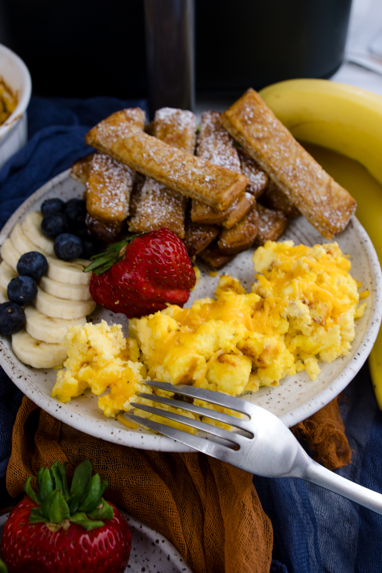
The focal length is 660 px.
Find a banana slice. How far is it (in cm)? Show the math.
Location: (48, 326)
Endpoints: (25, 323), (84, 323)
Size in pixels = 84 - 25 = 59 px
Physical size ~ 2.9 cm
Depth = focal length * physical size / size in pixels = 660 * 2.9 / 59 = 32.4 cm
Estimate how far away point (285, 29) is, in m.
0.445
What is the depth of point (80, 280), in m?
0.346
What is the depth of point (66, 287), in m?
0.341
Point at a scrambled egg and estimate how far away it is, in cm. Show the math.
Location: (226, 332)
Endpoints: (54, 387), (366, 291)
Size in pixels = sqrt((366 - 54)**2 + (387 - 291)**2) = 326 px
Physical size ~ 15.4 cm
Depth = focal length * physical size / size in pixels = 660 * 15.4 / 326 = 31.2 cm
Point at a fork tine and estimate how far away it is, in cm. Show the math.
Location: (193, 424)
Endpoints: (131, 402), (247, 439)
Size in pixels = sqrt((247 - 131)**2 + (439 - 402)**2) = 122 px
Physical size ~ 5.1 cm
Depth = focal length * physical size / size in pixels = 660 * 5.1 / 122 = 27.6 cm
